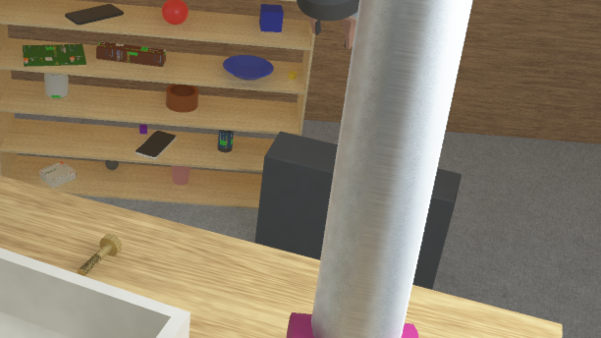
The bolt at pixel (107, 248) lies at roughly 944mm from the camera.
Depth comparison of the point at (201, 61) and the point at (343, 231): the farther is the point at (201, 61).
Between the bolt at pixel (107, 248) and the point at (353, 181), the distance is 493mm.
From the lens, the point at (99, 286) is about 803mm away.
The real-world distance between the point at (123, 334) and the point at (52, 76) is approximately 1829mm.
The z-distance from the camera to the point at (123, 334) is 813mm.
The distance of the point at (174, 102) from the point at (99, 286) is about 1787mm.
